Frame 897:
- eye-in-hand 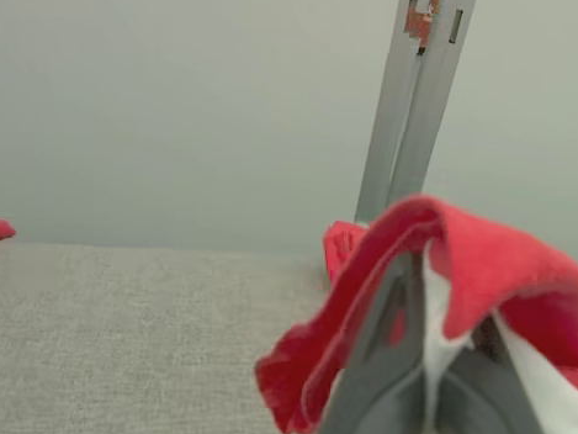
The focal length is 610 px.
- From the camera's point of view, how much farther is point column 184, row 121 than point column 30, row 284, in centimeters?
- 29.6 centimetres
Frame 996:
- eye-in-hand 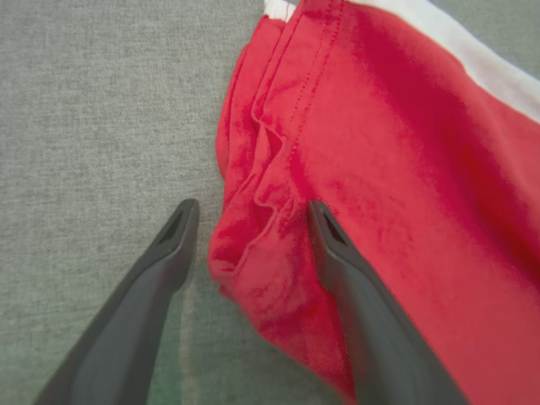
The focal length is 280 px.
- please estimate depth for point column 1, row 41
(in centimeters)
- 9.9 centimetres
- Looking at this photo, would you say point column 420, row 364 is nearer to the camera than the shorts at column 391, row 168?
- yes
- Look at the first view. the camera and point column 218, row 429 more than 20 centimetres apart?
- yes
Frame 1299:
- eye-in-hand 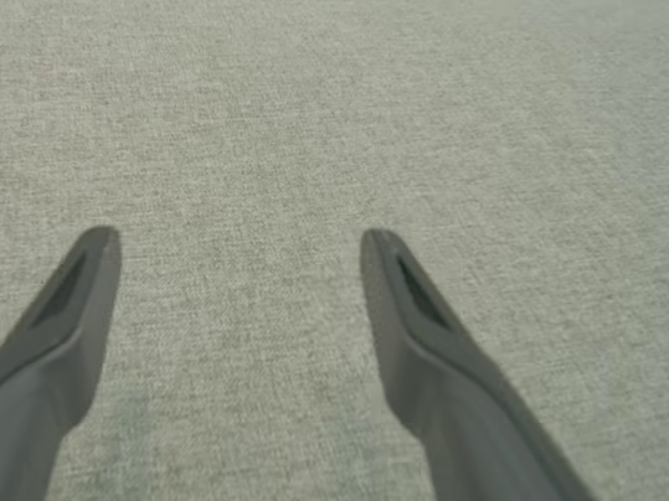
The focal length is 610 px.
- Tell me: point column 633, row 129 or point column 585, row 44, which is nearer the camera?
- point column 633, row 129
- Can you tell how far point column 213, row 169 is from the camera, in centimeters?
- 18.4 centimetres
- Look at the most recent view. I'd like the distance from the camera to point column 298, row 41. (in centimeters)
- 25.1 centimetres
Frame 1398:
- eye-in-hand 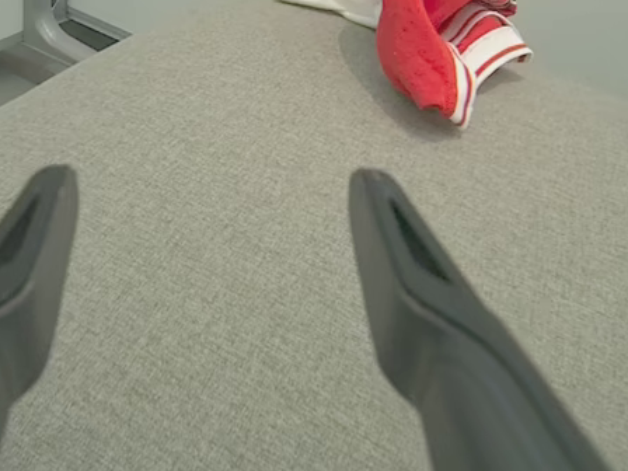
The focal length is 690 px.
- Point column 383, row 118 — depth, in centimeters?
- 39.8 centimetres
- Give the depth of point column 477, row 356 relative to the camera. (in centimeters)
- 7.6 centimetres
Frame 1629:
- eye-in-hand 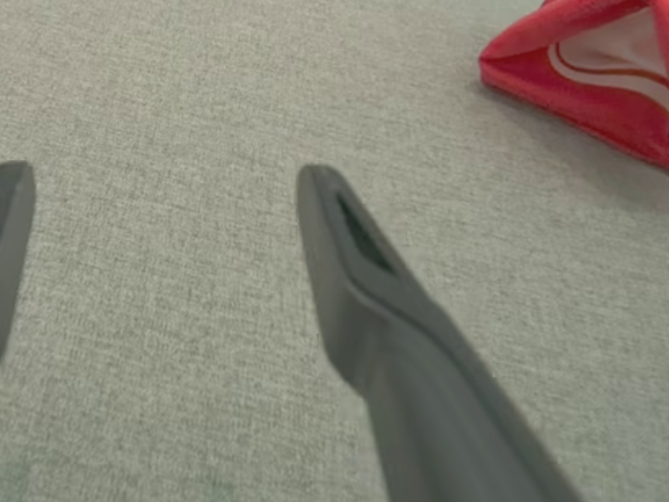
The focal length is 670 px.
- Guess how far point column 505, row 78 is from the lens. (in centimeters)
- 28.9 centimetres
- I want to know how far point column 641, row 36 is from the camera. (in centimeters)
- 26.1 centimetres
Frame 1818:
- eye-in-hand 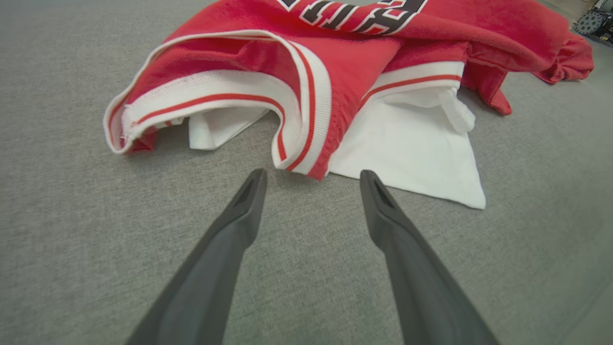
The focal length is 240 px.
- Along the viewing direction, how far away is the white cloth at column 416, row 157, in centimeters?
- 17.4 centimetres
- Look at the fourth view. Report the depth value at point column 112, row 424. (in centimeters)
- 23.0 centimetres
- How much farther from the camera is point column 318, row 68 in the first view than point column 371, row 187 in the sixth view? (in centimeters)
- 53.5 centimetres
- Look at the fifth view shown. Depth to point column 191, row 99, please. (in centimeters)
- 23.4 centimetres
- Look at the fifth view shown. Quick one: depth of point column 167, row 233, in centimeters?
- 19.5 centimetres
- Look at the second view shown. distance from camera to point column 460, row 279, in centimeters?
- 10.7 centimetres
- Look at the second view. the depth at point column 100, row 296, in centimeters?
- 8.3 centimetres
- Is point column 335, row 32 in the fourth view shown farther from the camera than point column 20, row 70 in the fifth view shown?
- yes
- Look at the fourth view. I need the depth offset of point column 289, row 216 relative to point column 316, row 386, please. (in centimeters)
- 5.7 centimetres
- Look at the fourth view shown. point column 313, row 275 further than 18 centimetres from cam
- yes
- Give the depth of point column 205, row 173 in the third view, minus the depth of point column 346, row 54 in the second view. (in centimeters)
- 5.9 centimetres
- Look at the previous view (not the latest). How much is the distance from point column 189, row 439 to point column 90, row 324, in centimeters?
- 3.8 centimetres
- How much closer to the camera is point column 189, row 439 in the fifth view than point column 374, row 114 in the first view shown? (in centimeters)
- 48.8 centimetres
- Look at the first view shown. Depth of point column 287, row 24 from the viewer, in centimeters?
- 60.2 centimetres
